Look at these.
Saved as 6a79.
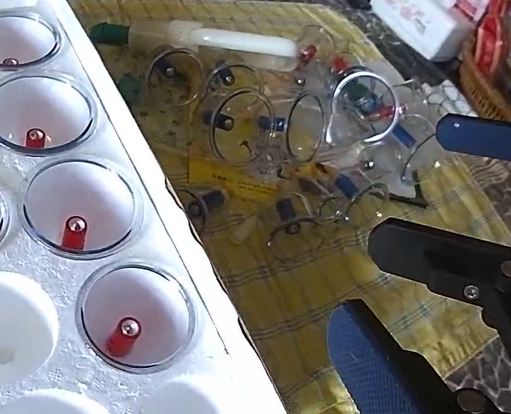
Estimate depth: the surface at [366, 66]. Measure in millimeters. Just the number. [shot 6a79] 624
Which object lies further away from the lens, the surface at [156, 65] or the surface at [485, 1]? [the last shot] surface at [485, 1]
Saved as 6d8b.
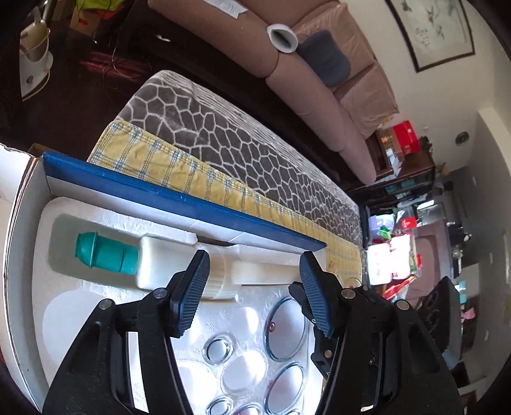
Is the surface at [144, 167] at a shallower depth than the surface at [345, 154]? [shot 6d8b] yes
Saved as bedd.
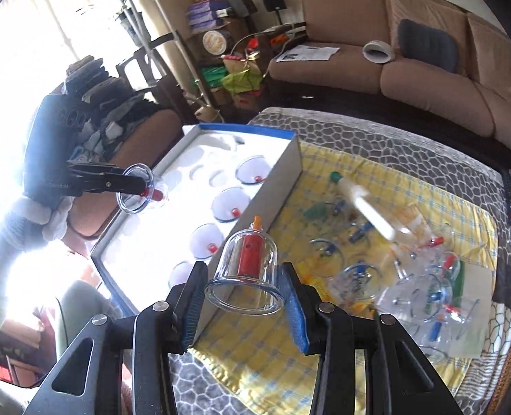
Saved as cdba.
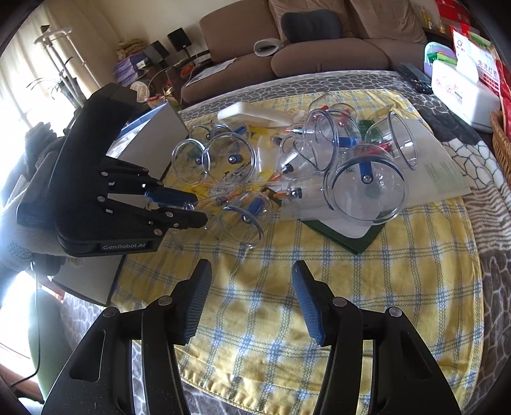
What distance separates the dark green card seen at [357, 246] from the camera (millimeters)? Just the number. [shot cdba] 160
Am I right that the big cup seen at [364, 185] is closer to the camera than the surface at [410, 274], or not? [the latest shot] no
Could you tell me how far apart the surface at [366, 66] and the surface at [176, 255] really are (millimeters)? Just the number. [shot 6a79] 490
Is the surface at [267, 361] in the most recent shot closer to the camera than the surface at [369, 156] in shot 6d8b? yes
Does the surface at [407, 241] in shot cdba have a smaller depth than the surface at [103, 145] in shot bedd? yes
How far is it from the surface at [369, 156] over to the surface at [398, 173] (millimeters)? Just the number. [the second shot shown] 881
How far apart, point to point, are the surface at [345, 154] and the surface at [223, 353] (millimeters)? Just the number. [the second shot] 1246
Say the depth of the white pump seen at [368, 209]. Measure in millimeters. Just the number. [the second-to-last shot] 288
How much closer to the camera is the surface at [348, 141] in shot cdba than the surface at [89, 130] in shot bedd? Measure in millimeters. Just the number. 557
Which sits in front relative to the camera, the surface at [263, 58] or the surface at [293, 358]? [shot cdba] surface at [293, 358]
